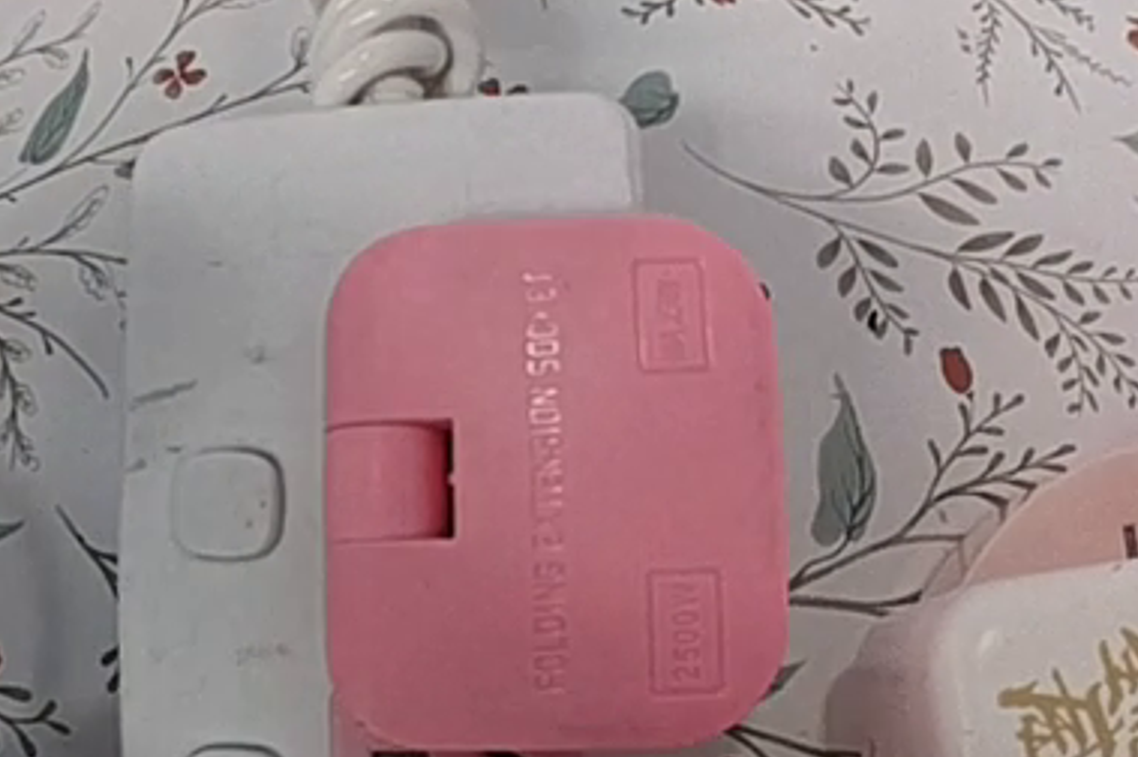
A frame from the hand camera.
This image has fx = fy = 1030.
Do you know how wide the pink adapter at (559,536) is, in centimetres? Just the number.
5.1
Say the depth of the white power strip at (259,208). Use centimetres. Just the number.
13.4
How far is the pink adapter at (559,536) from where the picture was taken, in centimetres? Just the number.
11.0
